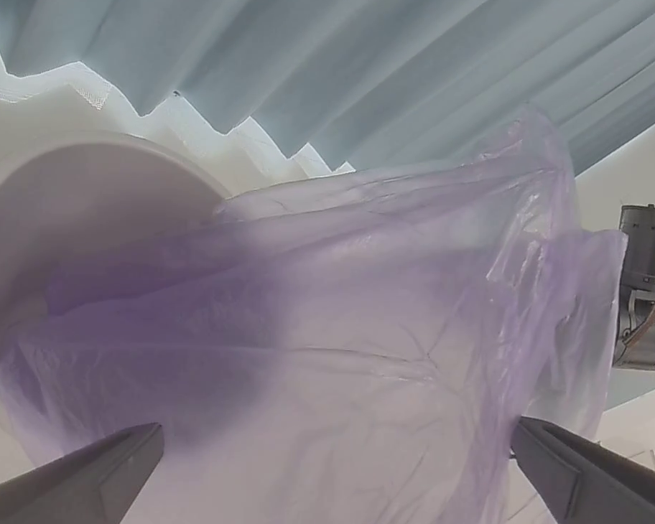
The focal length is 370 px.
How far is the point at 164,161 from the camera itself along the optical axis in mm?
273

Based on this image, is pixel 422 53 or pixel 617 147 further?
pixel 617 147

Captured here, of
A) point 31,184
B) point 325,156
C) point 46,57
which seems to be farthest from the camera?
point 325,156

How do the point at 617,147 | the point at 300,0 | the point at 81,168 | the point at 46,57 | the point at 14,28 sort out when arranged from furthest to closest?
the point at 617,147, the point at 300,0, the point at 46,57, the point at 14,28, the point at 81,168

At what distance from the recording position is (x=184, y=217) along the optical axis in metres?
0.312

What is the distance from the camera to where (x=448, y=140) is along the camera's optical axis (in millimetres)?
1145

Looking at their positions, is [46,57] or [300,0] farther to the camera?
[300,0]

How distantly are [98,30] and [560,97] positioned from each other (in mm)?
1387

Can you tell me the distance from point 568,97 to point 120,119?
4.643ft

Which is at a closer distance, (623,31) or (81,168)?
(81,168)

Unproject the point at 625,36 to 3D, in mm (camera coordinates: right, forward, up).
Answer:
(977, 879, 724)

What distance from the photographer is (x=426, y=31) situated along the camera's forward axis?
0.643 m

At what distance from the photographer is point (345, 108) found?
2.507 ft

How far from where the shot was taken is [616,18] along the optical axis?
2.572 ft

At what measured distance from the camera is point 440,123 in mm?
1040

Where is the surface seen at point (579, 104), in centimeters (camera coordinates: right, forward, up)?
(99.4, 121.6, 61.2)

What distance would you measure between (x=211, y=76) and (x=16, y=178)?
0.547m

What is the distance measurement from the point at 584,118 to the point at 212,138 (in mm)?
1539

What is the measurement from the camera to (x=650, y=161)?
6.161ft

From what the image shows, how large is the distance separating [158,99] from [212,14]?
0.592ft

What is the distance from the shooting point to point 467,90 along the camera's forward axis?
923 millimetres

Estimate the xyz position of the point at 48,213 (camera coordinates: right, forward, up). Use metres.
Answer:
(-0.216, 0.244, 0.036)

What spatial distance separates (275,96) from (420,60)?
348 millimetres
